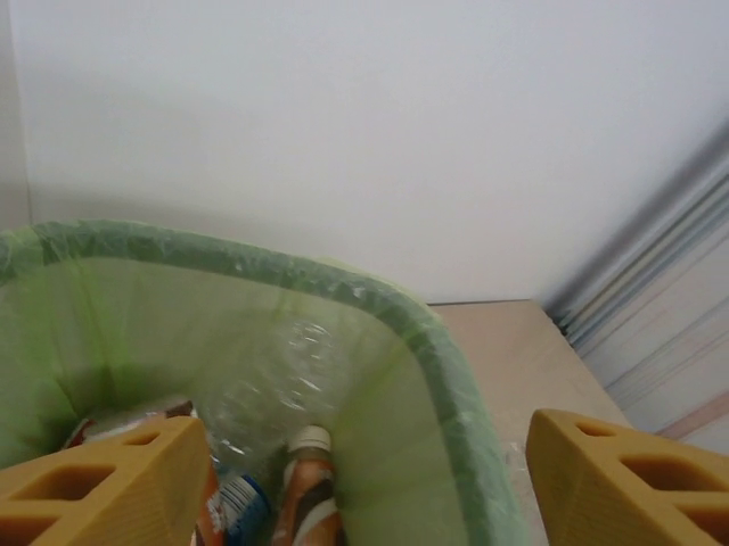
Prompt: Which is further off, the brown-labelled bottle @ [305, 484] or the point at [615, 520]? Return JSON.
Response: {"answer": "brown-labelled bottle @ [305, 484]"}

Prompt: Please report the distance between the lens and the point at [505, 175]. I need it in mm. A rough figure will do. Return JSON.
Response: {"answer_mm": 617}

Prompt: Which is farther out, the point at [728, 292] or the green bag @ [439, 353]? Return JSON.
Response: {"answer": "point at [728, 292]"}

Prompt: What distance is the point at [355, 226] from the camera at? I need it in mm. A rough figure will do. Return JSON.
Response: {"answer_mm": 589}

